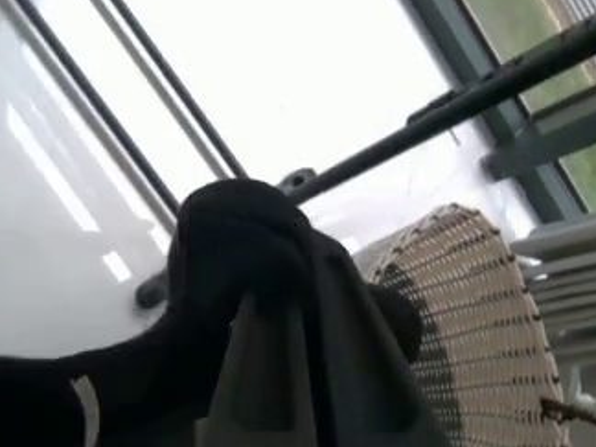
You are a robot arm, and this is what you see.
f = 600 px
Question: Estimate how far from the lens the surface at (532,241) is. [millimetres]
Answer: 1319

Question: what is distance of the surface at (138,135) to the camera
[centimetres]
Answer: 97.3

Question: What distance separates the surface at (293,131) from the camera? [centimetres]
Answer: 122.7

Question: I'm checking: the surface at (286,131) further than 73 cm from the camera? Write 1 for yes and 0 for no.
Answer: 1

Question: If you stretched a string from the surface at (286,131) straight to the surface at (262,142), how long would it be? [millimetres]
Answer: 68

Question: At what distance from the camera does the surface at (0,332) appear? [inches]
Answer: 31.2

